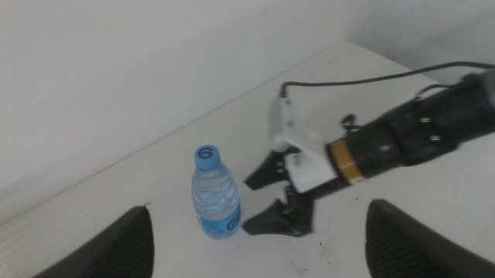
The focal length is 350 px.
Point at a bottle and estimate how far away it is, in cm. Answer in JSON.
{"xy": [215, 195], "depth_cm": 46.1}
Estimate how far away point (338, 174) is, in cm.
39.1
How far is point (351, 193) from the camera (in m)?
0.576
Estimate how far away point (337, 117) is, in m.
0.706
